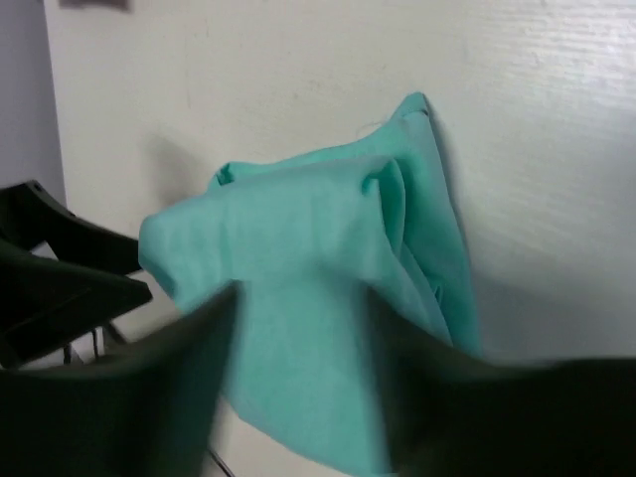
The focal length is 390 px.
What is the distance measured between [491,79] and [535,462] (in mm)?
172

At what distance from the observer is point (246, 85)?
279 millimetres

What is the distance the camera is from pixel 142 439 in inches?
2.51

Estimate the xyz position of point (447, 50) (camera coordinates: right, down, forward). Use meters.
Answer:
(0.060, -0.091, 0.180)

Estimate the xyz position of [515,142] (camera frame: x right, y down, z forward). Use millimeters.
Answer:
(86, -45, 169)

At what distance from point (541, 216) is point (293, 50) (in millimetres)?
173

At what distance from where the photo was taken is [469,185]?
187mm

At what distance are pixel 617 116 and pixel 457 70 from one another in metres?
0.067

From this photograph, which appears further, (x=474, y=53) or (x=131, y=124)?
(x=131, y=124)

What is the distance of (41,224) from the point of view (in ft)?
0.995

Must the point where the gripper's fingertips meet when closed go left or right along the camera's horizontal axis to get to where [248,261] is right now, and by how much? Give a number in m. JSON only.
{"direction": "left", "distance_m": 0.032}

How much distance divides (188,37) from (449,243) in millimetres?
271

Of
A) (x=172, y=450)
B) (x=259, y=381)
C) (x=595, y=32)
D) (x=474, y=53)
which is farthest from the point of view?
(x=259, y=381)

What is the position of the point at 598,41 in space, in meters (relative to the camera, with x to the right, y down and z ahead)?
(0.104, -0.075, 0.143)

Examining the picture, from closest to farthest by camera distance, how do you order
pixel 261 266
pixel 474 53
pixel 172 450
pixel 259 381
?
1. pixel 172 450
2. pixel 474 53
3. pixel 261 266
4. pixel 259 381

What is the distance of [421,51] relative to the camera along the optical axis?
0.188 metres

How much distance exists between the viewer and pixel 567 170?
158 millimetres

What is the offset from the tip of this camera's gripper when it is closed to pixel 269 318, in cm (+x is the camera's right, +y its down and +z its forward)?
(-2.1, 2.5, 6.8)

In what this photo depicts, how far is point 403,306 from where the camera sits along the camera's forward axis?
0.527ft

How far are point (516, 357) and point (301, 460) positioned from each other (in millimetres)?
228

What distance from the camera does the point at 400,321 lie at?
10.1 cm

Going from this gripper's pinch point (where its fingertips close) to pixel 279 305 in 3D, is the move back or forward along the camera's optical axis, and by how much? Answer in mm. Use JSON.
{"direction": "forward", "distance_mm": 59}

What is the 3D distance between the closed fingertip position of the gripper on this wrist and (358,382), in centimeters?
6.7

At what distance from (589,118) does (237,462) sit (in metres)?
0.443

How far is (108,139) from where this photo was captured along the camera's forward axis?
1.542ft

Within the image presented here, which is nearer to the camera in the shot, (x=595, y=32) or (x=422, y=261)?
(x=595, y=32)

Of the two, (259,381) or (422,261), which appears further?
(259,381)
